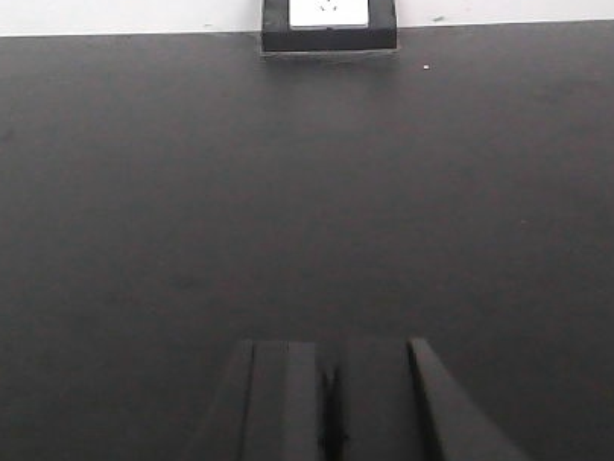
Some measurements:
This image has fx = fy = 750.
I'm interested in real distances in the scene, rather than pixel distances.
Distance of pixel [254, 314] relative to pixel [449, 428]? No need to be exact. Say it as you would aloud.
=> thirty centimetres
Report the depth value at pixel [178, 72]. No need to be exact. Say it as you would aloud.
=> seventy-one centimetres
Are the camera and pixel [449, 428] separated by more than 4 centimetres?
=> yes
How far into the scene is pixel [324, 385], counting from the camera? No need to be exact. Say it as you would aloud.
=> ten centimetres
How far from the camera would you say pixel [315, 420] is? No need to be exact. Say it as you would aloud.
=> nine centimetres
Is the camera more than 60 centimetres away from pixel [239, 323]?
=> no
